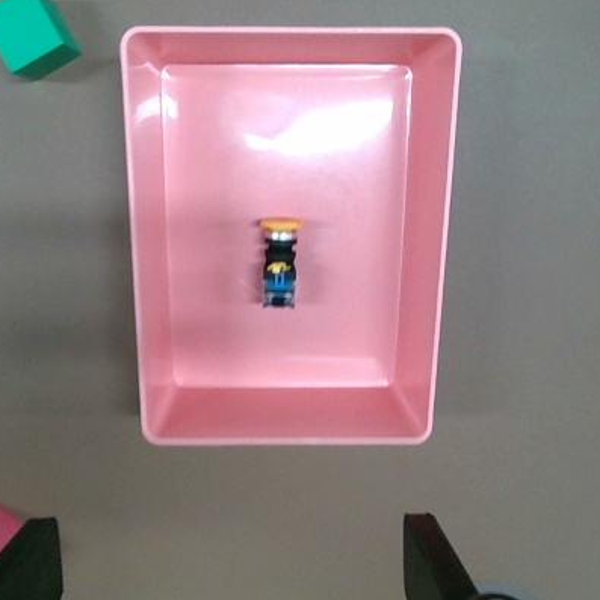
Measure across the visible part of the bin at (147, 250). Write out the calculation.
Physical size ≈ 24.0 cm
Opposite edges: (132, 236), (446, 236)
Size in pixels = 446 - 132 = 314 px
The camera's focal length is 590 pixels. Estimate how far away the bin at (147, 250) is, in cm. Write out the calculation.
Distance = focal length × physical size / size in pixels = 590 × 24.0 / 314 = 45.1 cm
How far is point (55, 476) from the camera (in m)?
0.602
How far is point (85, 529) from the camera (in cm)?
61.8
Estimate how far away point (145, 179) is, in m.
0.467
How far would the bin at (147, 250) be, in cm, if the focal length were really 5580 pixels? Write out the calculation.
Distance = focal length × physical size / size in pixels = 5580 × 24.0 / 314 = 426.5 cm
